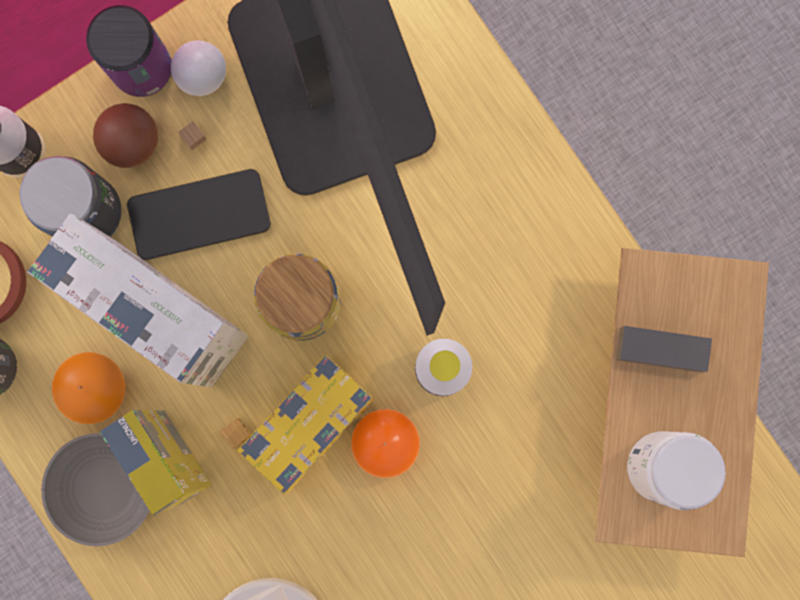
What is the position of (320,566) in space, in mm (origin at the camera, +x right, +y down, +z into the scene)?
(-82, 274, 1481)

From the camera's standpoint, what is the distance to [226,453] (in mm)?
1490

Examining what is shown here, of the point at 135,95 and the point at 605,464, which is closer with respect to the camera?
the point at 605,464

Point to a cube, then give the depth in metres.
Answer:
(192,135), 1.497 metres

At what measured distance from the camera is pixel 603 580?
1479mm

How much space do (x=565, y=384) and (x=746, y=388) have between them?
19.7 centimetres

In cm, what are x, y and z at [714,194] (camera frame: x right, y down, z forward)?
(50.3, -16.9, 230.2)

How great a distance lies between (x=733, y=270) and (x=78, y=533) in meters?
0.703

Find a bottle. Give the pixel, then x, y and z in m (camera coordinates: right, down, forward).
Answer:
[443, 367], at (0.042, 0.065, 1.381)

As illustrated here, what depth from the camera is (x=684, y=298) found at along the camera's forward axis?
138.8 centimetres

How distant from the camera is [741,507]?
1.372 m

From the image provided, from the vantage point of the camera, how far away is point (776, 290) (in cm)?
228.9

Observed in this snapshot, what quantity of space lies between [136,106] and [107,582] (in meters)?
0.489

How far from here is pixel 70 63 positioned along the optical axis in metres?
2.231

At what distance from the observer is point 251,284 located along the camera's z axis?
150.4 cm

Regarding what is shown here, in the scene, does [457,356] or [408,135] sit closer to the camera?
[457,356]

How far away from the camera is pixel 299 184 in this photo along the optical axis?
1.503 meters

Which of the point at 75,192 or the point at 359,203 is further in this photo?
the point at 359,203

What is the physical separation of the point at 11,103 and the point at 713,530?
135.1cm
